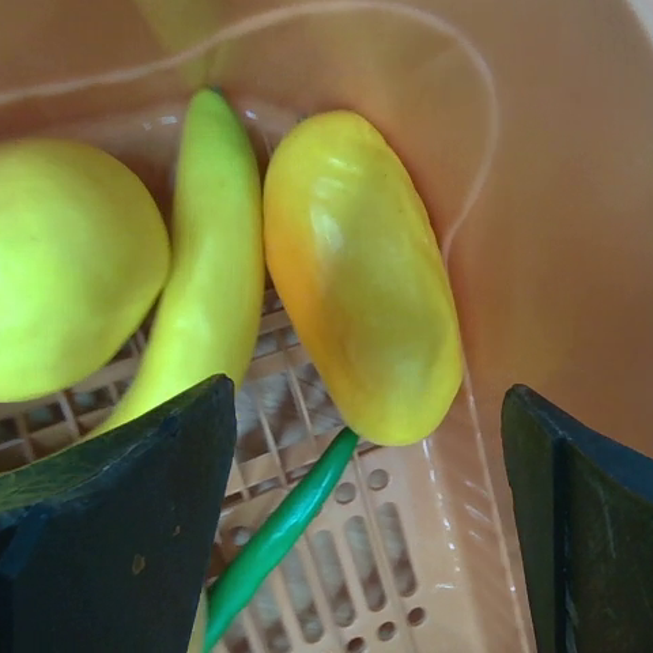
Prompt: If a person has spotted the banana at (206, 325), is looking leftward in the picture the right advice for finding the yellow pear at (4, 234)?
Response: yes

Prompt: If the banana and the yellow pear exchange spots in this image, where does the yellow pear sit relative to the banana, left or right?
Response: right

